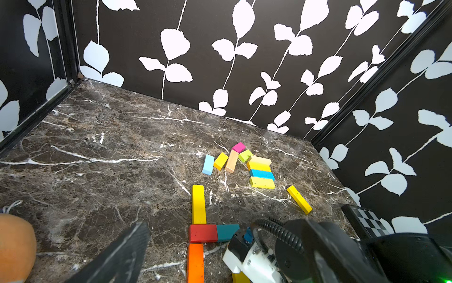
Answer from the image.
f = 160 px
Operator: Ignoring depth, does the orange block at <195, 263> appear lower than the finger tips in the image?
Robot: Yes.
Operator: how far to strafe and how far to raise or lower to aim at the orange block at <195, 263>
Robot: 49 millimetres left and 240 millimetres down.
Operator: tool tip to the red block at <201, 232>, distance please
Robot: About 280 millimetres.
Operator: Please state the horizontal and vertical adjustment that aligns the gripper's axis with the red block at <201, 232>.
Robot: Move the gripper 43 millimetres left and 231 millimetres down.
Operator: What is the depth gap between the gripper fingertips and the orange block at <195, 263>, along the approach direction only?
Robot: 101 millimetres or so.
